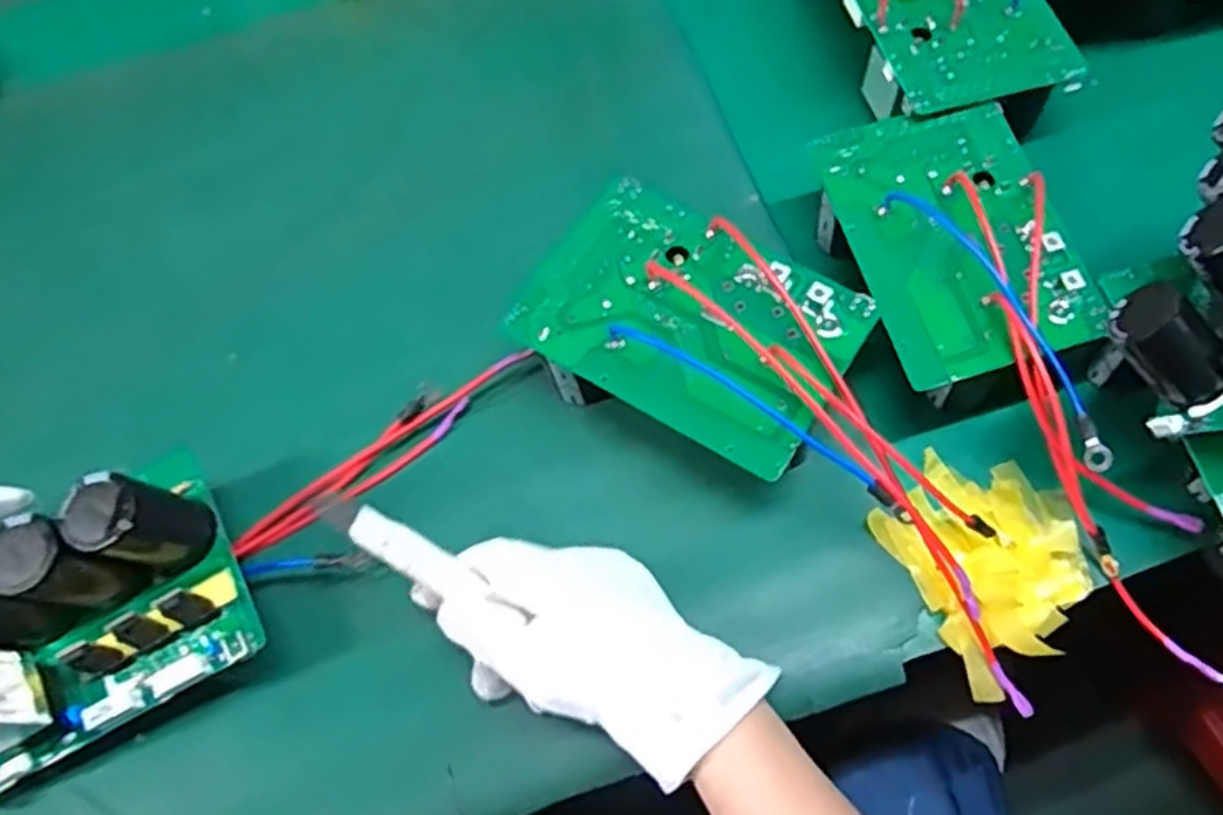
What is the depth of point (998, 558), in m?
0.422
